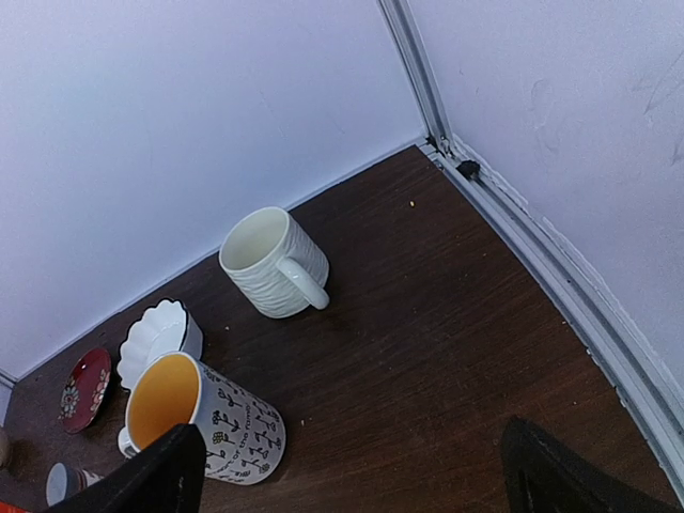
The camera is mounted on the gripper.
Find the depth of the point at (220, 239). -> 57.3 centimetres
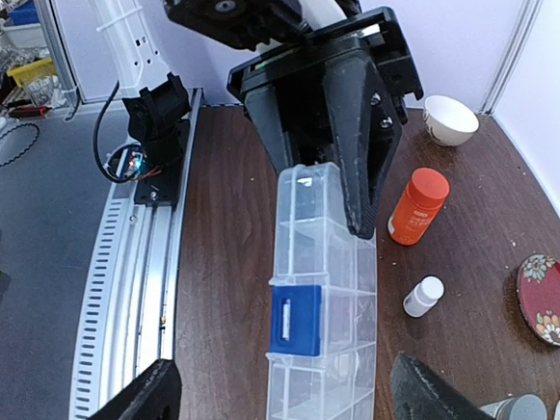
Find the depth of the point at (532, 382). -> 31.1 centimetres
